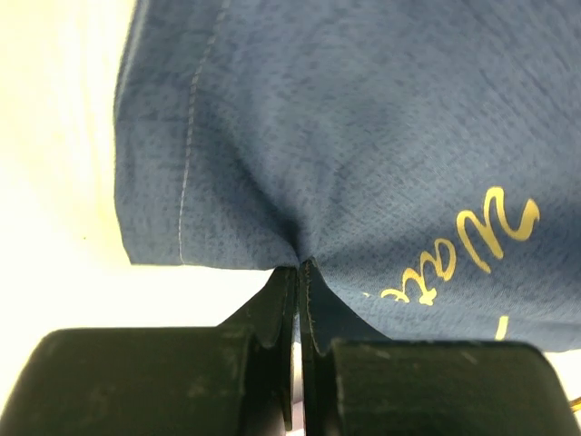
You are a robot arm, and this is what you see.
**How far is point column 308, row 302 from where the picture was taken? No need to be exact. Spell it out.**
Nine centimetres

**How far is point column 223, row 306 from where the picture was taken? No need to be exact. Spell it out.**
Sixteen centimetres

**Pick the farther one: point column 514, row 91 or point column 537, row 237.**
Point column 537, row 237

